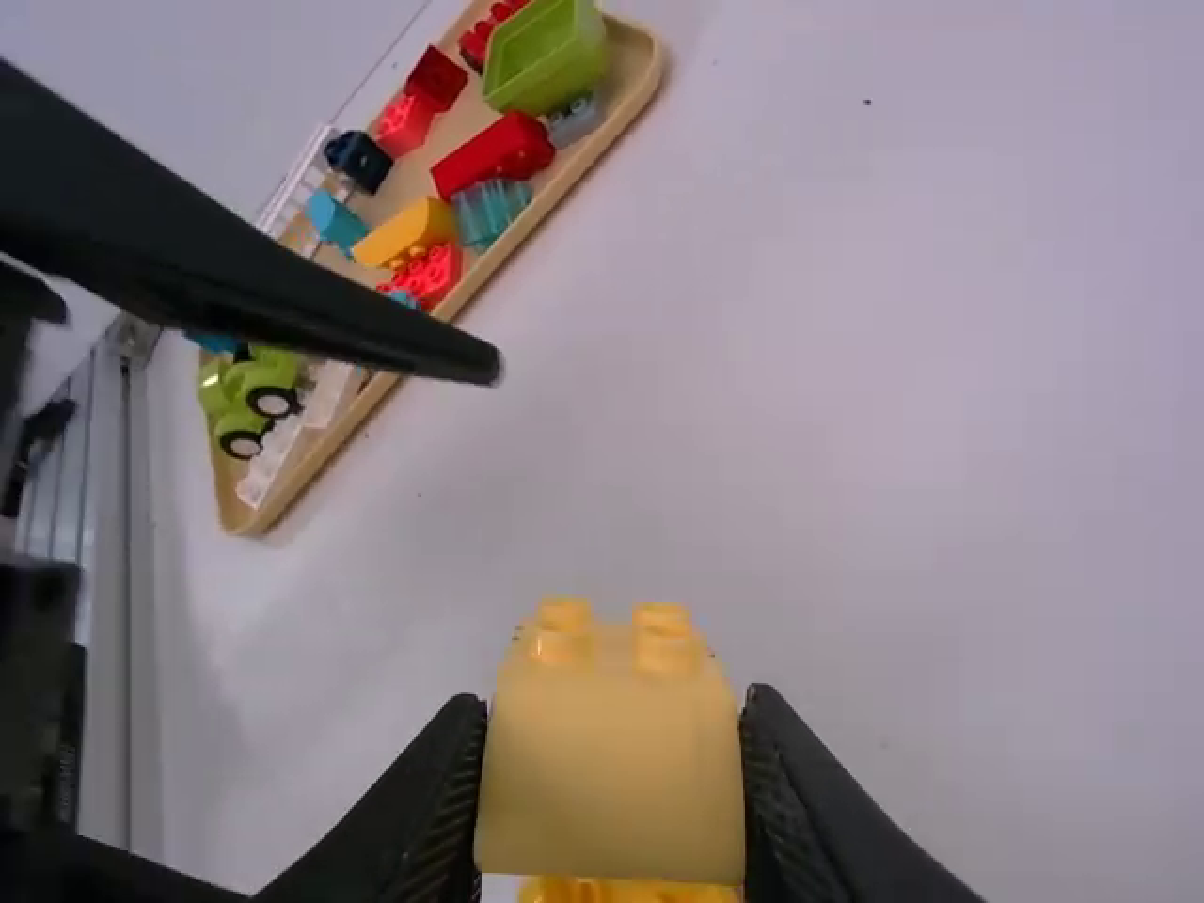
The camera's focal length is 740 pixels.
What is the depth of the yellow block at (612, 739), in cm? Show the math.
Real size ~ 3.0 cm
Endpoints: (488, 733), (738, 747)
Size in the image = sqrt((738 - 488)**2 + (747 - 733)**2) = 250 px
Distance from the camera = focal length * real size / size in the image = 740 * 3.0 / 250 = 8.9 cm
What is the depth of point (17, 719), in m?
0.13
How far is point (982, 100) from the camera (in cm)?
26.5
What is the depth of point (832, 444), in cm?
24.4
